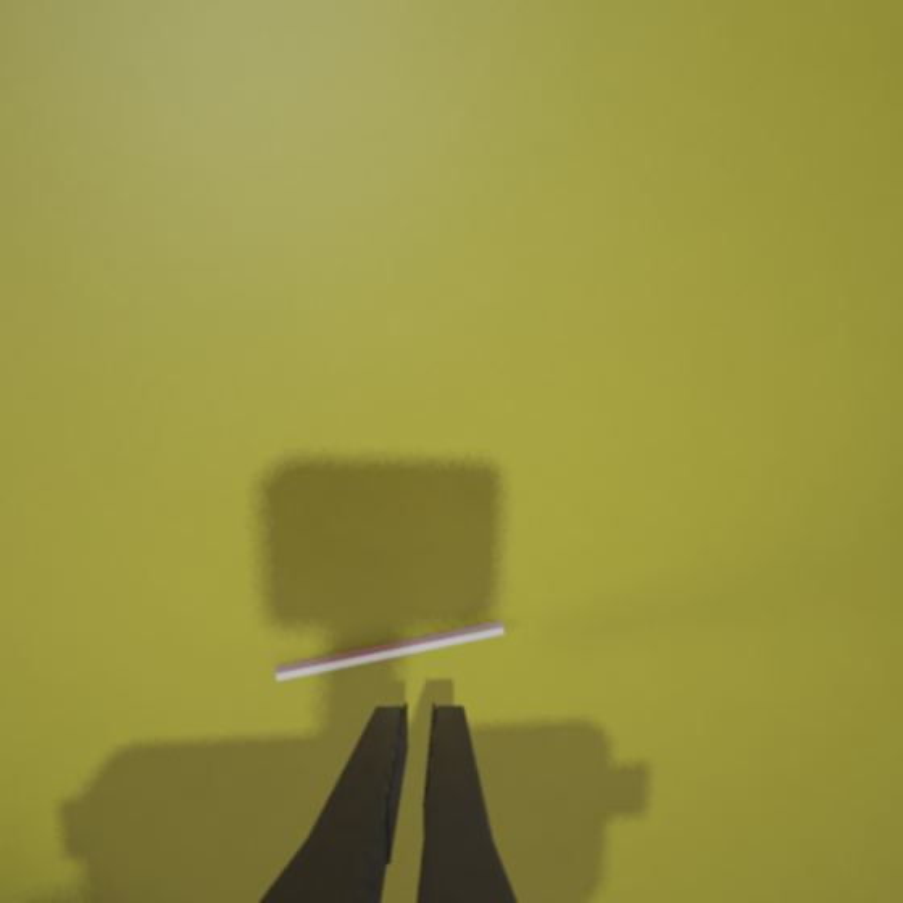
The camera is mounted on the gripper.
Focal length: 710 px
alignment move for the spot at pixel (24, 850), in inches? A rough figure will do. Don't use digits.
Left by four inches; down by two inches.

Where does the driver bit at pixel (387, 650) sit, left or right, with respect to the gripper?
Left.

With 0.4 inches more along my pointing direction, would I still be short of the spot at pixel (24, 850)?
Yep.

